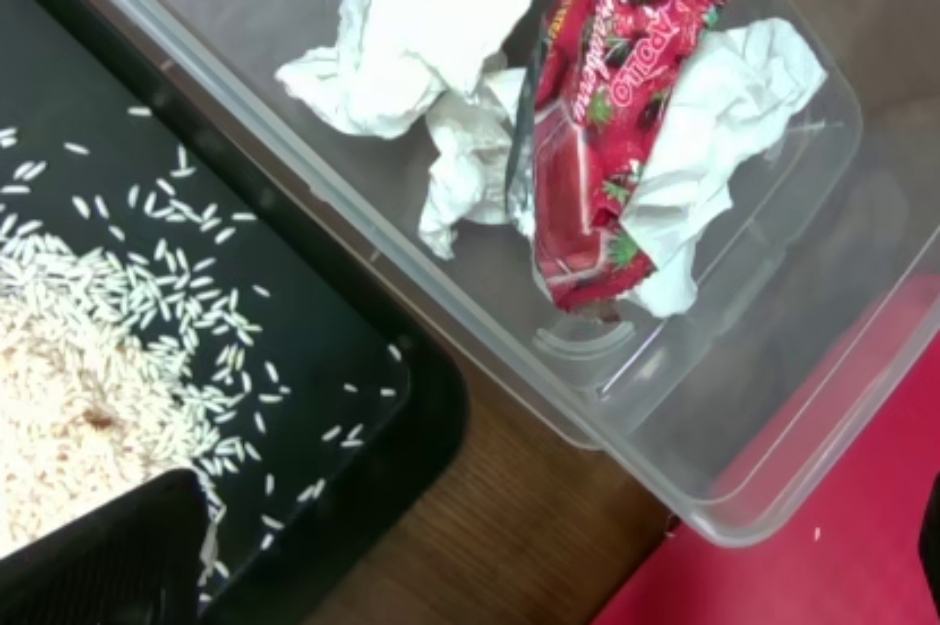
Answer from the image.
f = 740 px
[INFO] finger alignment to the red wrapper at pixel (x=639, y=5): 0.9 inches right / 1.5 inches up.
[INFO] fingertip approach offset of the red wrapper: 7.1 inches.
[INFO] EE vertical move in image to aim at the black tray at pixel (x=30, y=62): Up.
